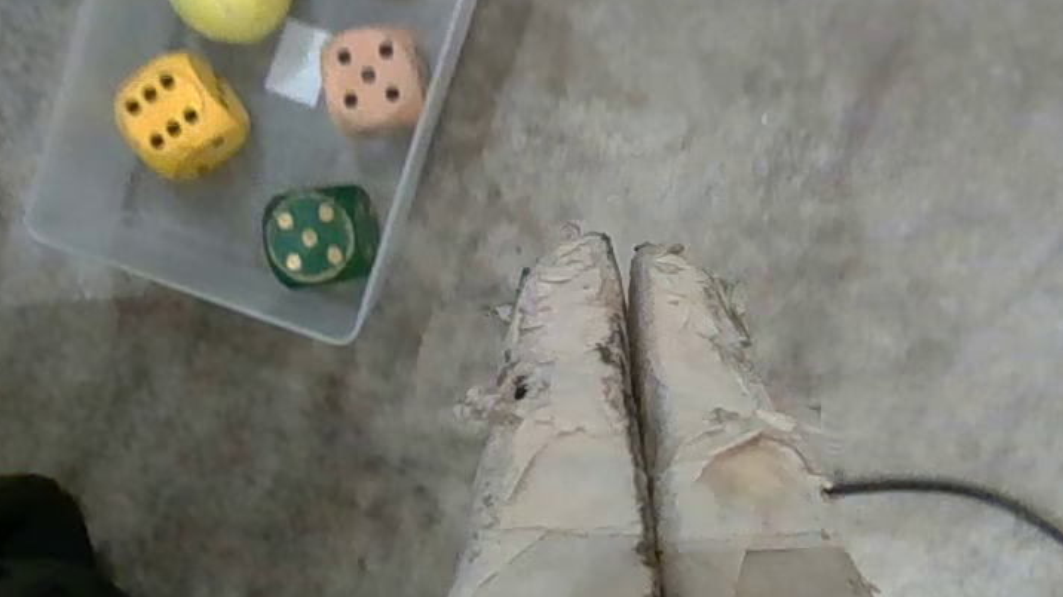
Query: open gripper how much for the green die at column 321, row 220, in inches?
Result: 2.3 inches.
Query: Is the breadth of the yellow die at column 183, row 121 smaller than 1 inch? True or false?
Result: False.
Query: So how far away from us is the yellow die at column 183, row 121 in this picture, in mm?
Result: 492 millimeters.
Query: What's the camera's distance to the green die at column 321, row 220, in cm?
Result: 49.3 centimeters.
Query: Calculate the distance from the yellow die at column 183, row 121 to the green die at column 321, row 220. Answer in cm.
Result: 8.8 centimeters.
